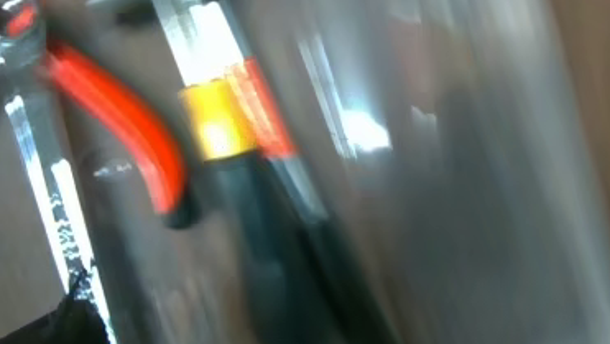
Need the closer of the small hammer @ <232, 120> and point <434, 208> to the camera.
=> small hammer @ <232, 120>
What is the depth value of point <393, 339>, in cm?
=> 20.4
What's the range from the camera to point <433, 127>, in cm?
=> 22.1
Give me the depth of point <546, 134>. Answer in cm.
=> 23.9
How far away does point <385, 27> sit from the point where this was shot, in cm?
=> 21.5
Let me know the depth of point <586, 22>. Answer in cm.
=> 24.8
